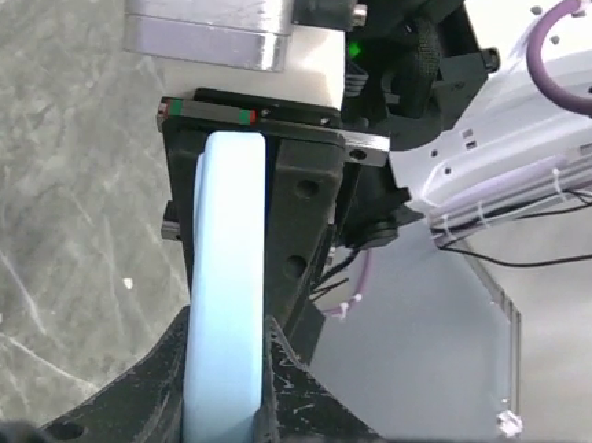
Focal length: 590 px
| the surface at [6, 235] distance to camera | 38.3 cm |
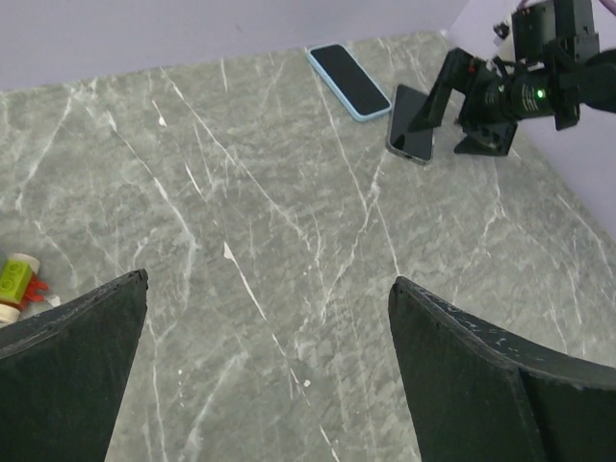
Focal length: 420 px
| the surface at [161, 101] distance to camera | 52.7 cm |
